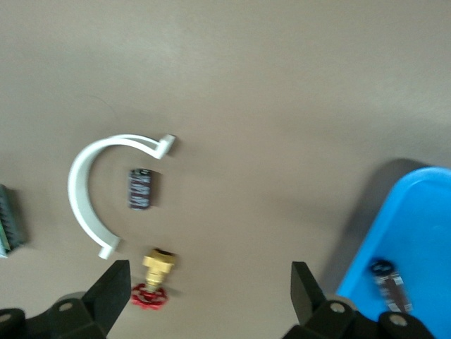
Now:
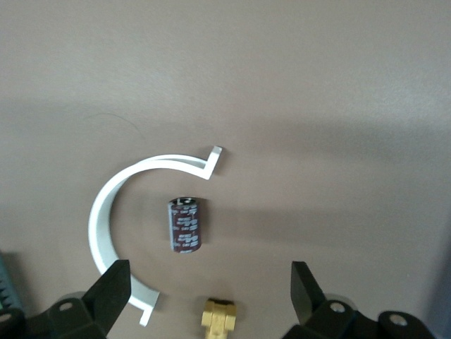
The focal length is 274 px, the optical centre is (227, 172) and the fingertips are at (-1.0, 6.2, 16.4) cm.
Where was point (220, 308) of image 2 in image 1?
[160, 256]
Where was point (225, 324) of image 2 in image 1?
[160, 267]
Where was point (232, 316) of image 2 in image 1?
[169, 263]
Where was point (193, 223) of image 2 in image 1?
[145, 189]
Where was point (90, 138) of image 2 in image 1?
[77, 112]
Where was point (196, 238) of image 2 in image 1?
[147, 201]
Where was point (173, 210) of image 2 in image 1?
[130, 177]
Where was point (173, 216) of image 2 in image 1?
[129, 182]
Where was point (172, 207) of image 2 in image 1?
[129, 175]
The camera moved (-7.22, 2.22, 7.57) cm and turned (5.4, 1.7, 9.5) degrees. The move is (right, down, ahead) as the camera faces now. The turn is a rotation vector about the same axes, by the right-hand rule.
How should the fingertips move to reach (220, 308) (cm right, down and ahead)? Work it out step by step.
In image 1: (160, 256)
Lens distortion: small
Without the rotation = (160, 256) rotated by (-5.4, -1.7, -9.5) degrees = (166, 297)
Disparity in x = 166 - 220 = -54 px
Pixels from centre = 166 - 227 = -61 px
Depth = (focal length * move right - pixels from centre * move ahead) / disparity = (274 * (-7.22) - (-61) * 7.57) / (-54) = (-1978.28 - (-461.77)) / (-54) = -1516.51 / (-54) = 28.1 cm
Right of the camera ≈ -0.8 cm
Down from the camera ≈ 14.1 cm
Offset = (right, down, depth) - fingertips = (-0.8, 14.1, 28.1) - (-1.0, 6.2, 16.4) = (0.2, 7.9, 11.7) cm
Between the fingers? no
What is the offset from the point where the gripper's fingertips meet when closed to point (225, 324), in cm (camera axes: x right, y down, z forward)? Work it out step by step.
In image 1: (160, 267)
Lens distortion: small
Without the rotation = (160, 267) rotated by (-5.4, -1.7, -9.5) degrees = (168, 309)
Disparity in x = 168 - 225 = -57 px
Pixels from centre = 168 - 227 = -59 px
Depth = (focal length * move right - pixels from centre * move ahead) / disparity = (274 * (-7.22) - (-59) * 7.57) / (-57) = (-1978.28 - (-446.63)) / (-57) = -1531.65 / (-57) = 26.9 cm
Right of the camera ≈ -0.3 cm
Down from the camera ≈ 15.1 cm
Offset = (right, down, depth) - fingertips = (-0.3, 15.1, 26.9) - (-1.0, 6.2, 16.4) = (0.7, 8.9, 10.5) cm
Between the fingers? no
